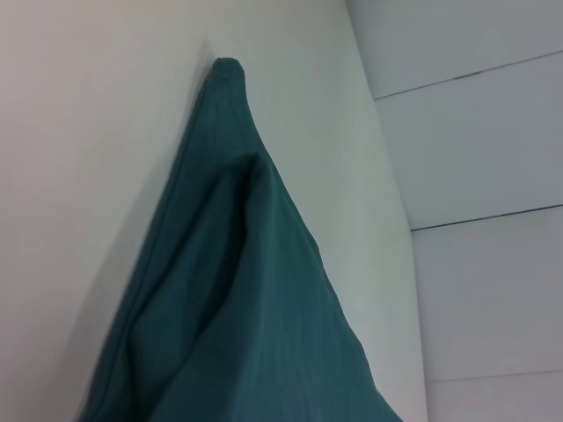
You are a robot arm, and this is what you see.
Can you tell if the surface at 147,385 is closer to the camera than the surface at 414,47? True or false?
True.
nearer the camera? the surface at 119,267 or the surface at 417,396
The surface at 119,267 is nearer the lens.
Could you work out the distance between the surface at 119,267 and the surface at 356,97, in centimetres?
Around 67.7 cm.
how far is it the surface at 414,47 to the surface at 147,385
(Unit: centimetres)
Around 86.1 cm.
